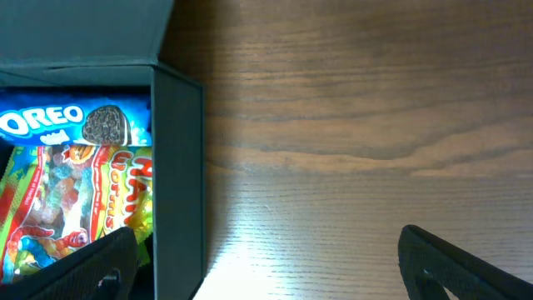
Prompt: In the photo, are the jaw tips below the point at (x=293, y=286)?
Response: no

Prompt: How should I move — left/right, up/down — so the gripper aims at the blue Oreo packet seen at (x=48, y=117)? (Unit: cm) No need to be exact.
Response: 17 cm left, 1 cm up

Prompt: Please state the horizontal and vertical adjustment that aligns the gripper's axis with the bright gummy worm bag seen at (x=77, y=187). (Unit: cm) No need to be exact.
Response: 16 cm left, 6 cm down

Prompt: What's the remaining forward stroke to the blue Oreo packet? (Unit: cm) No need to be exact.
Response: 13 cm

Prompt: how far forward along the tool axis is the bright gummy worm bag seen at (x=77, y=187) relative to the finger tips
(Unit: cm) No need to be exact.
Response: 13 cm

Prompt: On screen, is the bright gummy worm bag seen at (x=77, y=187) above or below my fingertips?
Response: above

